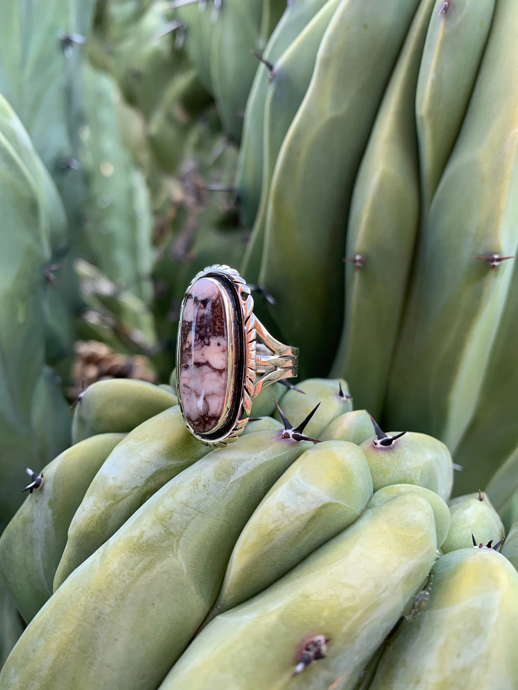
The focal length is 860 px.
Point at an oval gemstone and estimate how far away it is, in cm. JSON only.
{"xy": [203, 355], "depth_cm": 15.4}
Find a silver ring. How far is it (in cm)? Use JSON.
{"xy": [224, 356], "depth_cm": 15.2}
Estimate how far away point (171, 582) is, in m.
0.138
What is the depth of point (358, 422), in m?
0.167
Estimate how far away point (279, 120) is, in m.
0.202
